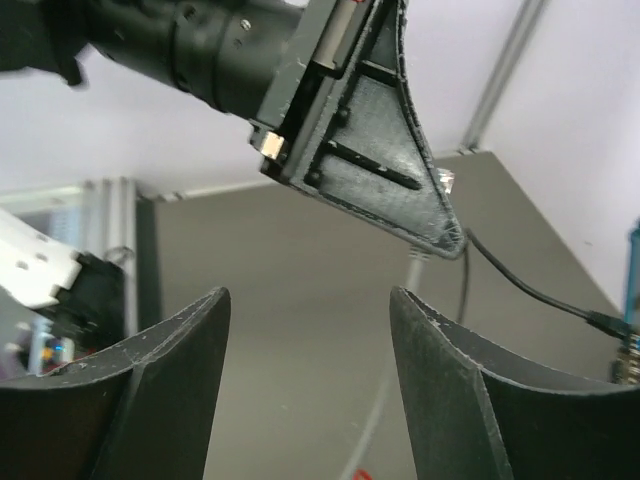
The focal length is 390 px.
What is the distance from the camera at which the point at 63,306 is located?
420mm

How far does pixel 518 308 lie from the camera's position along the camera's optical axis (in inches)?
24.51

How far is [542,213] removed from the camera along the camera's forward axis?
2.488ft

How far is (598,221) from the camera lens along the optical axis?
64.9 centimetres

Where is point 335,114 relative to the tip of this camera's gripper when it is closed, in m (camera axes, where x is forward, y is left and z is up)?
(0.014, -0.010, 0.074)

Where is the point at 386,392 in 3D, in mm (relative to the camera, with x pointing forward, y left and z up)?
(530, -90, -202)

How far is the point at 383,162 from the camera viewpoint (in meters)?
0.17

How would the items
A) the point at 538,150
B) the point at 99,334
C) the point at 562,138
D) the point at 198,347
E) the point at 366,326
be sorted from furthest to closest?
the point at 538,150, the point at 562,138, the point at 366,326, the point at 99,334, the point at 198,347

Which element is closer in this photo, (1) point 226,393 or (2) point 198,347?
(2) point 198,347

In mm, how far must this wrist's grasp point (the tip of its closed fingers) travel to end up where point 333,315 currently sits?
454

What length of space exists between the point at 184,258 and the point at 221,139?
240 millimetres

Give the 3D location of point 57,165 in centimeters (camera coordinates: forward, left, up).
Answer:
(67.7, 45.8, 13.6)

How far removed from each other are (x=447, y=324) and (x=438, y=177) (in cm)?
8.4

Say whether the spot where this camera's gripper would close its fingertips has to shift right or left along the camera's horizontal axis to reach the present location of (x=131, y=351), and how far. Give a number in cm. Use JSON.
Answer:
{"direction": "left", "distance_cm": 3.8}

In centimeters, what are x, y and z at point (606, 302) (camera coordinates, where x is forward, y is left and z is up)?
(64.2, -47.5, -9.8)

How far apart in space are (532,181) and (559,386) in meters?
0.82

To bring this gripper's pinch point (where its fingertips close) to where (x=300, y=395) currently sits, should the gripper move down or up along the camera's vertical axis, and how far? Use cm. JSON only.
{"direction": "down", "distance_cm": 18.3}

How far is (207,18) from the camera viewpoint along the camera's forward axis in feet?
0.56

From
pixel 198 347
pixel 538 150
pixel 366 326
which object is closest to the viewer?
pixel 198 347

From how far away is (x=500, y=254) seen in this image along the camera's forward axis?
0.69m

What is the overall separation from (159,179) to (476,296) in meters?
0.62

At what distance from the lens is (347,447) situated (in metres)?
0.49

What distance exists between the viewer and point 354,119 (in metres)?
0.17

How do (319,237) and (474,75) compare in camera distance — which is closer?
(319,237)

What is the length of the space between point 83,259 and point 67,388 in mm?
451

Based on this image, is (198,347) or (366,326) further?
(366,326)

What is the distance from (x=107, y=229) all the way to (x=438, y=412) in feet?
2.26
